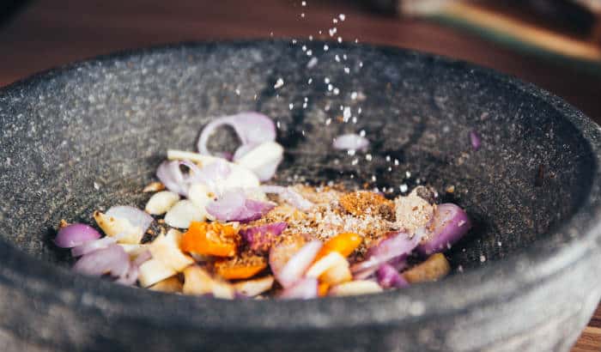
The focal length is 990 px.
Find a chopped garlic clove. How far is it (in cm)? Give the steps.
Position in the image: (355, 288)
Opposite edges: (330, 290), (380, 287)
Size in the image = sqrt((380 - 330)**2 + (290 - 287)**2) = 50 px
Real size ~ 1.7 cm
Distance from the camera = focal length * real size / size in the image = 990 * 1.7 / 50 = 33.7 cm
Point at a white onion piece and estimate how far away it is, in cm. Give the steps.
Position in the image: (242, 129)
Opposite edges: (200, 135), (274, 124)
Size in the image = sqrt((274 - 200)**2 + (135 - 124)**2) = 75 px
Real size ~ 3.4 cm
Distance from the camera = focal length * real size / size in the image = 990 * 3.4 / 75 = 44.9 cm
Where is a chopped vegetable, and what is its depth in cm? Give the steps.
Position in the image: (210, 239)
Opposite edges: (182, 238), (238, 240)
Size in the image = sqrt((238 - 182)**2 + (240 - 238)**2) = 56 px
Real size ~ 2.1 cm
Distance from the camera = focal length * real size / size in the image = 990 * 2.1 / 56 = 37.1 cm
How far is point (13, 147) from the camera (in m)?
0.38
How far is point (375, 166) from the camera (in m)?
0.45
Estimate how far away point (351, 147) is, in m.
0.46
